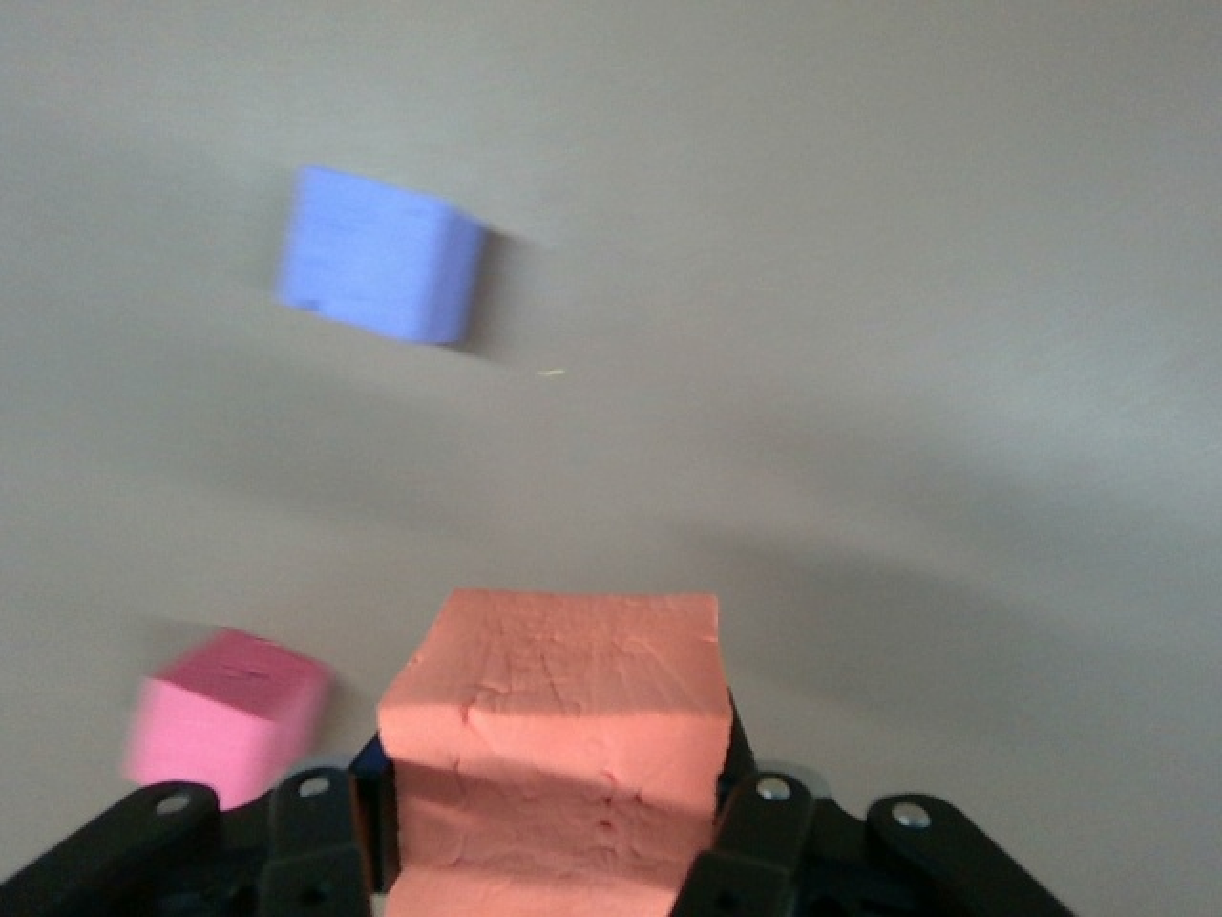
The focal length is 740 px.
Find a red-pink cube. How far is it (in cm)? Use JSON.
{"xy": [231, 711], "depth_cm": 34.9}
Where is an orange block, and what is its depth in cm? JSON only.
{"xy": [554, 726], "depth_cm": 12.1}
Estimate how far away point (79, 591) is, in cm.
41.0
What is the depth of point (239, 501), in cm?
39.0
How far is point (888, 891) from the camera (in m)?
0.102
